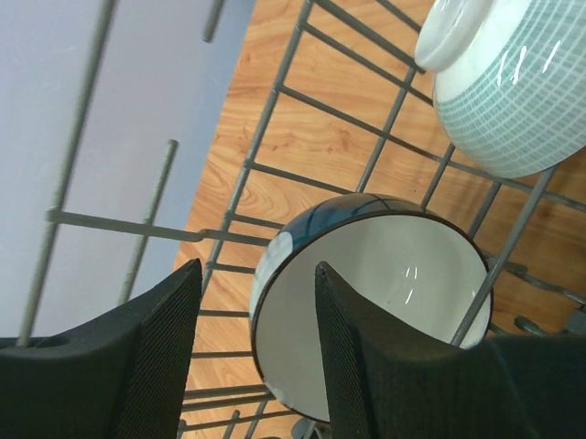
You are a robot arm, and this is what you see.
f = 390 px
depth check: the point at (439, 310) vs the point at (476, 110), which is farther The point at (439, 310)
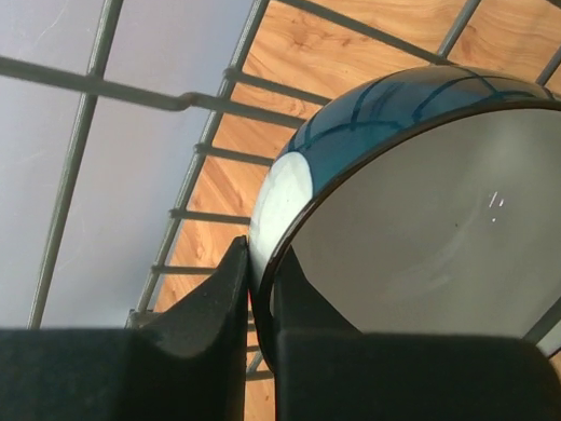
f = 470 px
depth check: the point at (497, 236) vs the point at (178, 16), which is farther The point at (178, 16)
